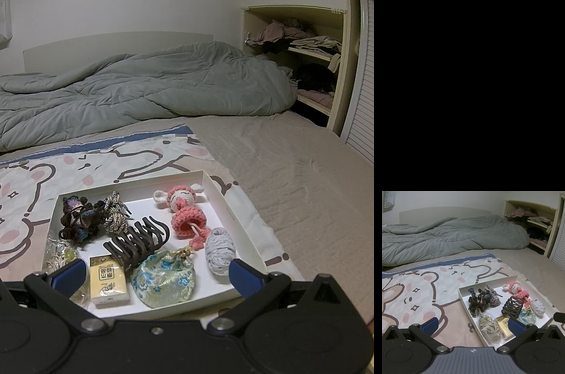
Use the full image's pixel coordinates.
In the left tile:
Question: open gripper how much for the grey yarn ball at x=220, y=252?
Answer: about 4.5 cm

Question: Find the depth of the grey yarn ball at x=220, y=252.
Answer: about 30.6 cm

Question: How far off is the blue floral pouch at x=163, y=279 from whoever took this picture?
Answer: about 29.4 cm

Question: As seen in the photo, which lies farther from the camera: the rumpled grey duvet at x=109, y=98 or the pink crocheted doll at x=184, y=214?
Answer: the rumpled grey duvet

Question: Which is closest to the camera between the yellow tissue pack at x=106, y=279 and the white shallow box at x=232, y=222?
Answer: the yellow tissue pack

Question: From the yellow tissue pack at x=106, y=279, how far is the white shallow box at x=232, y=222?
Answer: about 22.5 cm

